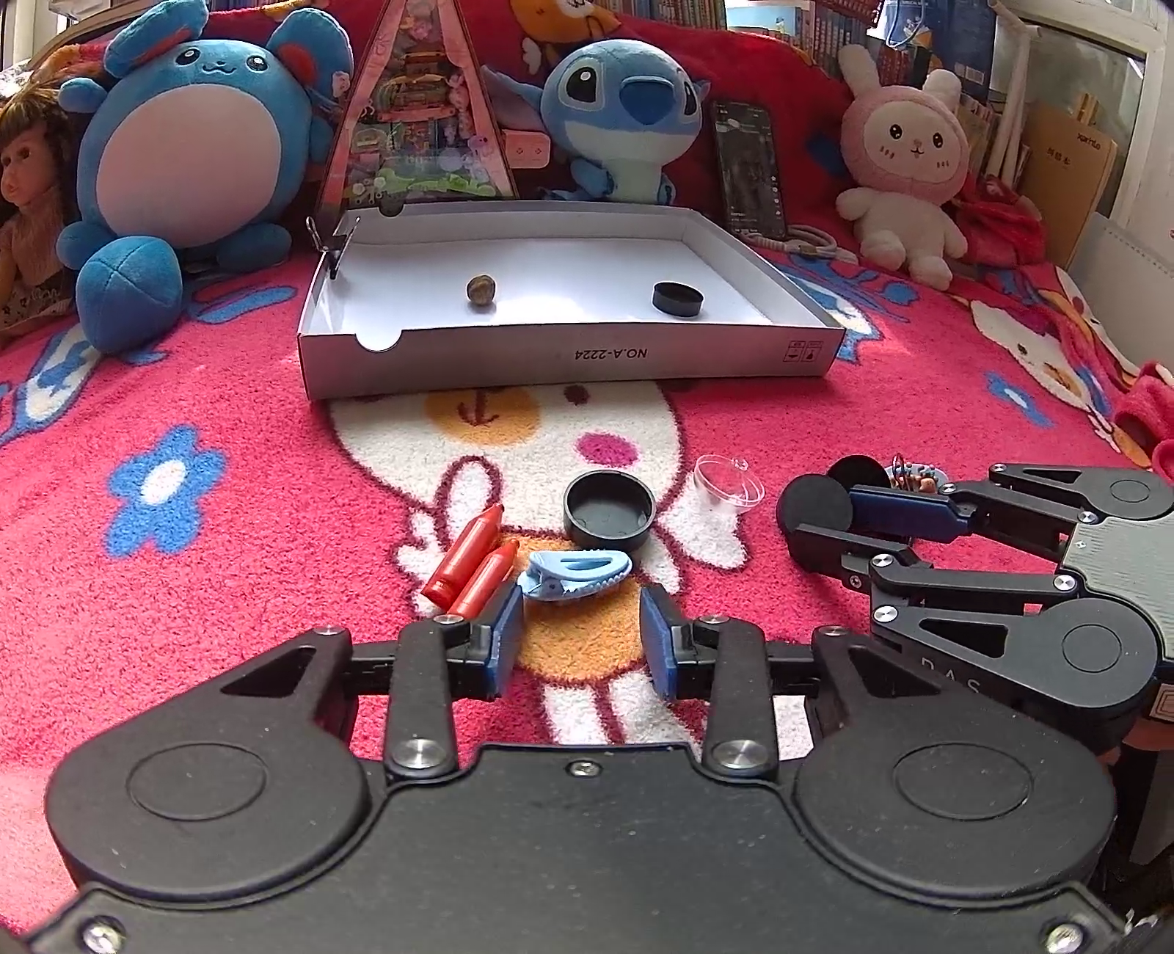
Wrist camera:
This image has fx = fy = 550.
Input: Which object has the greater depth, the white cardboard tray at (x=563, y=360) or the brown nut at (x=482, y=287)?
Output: The brown nut
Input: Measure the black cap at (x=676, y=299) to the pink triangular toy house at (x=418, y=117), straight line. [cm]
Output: 25.4 cm
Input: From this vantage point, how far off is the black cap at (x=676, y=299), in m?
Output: 0.344 m
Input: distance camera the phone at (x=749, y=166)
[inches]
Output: 20.3 in
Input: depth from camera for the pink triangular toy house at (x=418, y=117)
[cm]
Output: 35.8 cm
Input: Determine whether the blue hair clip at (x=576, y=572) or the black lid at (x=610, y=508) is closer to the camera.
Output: The blue hair clip
